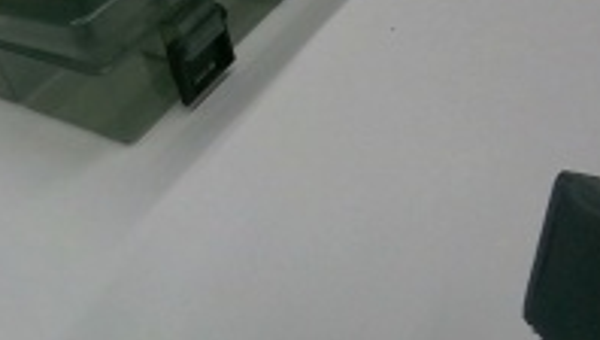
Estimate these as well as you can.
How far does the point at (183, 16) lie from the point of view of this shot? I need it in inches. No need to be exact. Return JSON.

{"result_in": 9}

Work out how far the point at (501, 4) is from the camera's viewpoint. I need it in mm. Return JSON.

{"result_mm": 259}

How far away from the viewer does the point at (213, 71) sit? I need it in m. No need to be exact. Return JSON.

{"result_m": 0.24}

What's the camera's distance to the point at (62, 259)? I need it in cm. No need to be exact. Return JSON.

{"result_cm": 19}

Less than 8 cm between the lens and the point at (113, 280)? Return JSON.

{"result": false}

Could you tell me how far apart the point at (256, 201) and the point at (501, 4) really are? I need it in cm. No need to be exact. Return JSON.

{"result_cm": 12}

